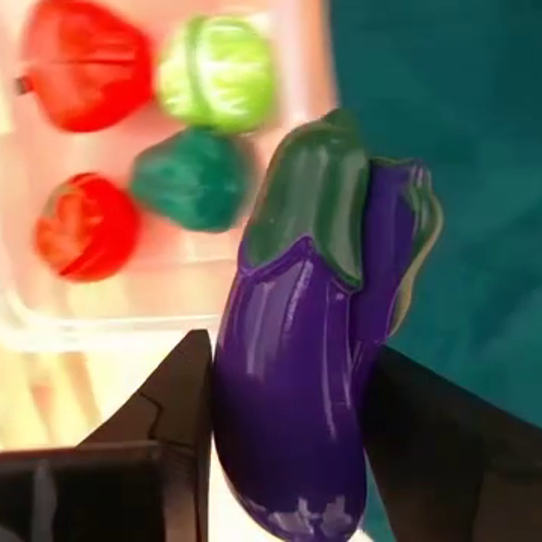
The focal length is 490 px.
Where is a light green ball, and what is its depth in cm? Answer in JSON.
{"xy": [217, 74], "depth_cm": 19.7}
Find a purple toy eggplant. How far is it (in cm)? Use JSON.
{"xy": [344, 223], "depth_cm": 7.9}
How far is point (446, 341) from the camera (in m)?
0.232
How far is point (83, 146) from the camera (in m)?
0.274
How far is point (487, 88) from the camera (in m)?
0.203
